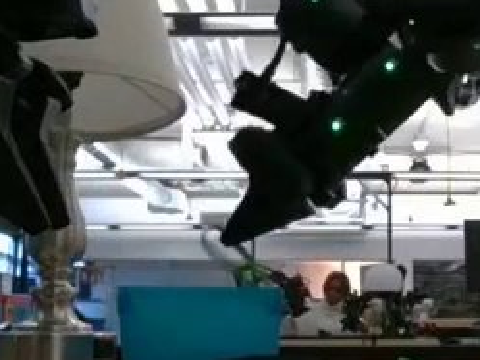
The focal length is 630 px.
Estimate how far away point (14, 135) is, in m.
0.358
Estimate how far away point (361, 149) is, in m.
0.477
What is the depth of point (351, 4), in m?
0.484
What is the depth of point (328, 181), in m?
0.484
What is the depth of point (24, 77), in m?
0.386
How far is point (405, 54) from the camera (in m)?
0.464
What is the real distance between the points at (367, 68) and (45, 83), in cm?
22.2
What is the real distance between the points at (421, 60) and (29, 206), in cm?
29.2
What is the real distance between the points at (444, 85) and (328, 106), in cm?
8.7
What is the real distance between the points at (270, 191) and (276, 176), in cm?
1.1
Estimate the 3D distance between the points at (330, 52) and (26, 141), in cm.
23.4
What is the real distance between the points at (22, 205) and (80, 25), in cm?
10.7
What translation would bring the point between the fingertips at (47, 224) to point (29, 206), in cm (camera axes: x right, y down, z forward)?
0.2, -0.7, -2.3
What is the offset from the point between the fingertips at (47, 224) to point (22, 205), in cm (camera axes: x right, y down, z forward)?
-0.2, -0.8, -2.4
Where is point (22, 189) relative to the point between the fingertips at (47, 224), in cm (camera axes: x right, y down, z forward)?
-0.1, -1.6, -2.7
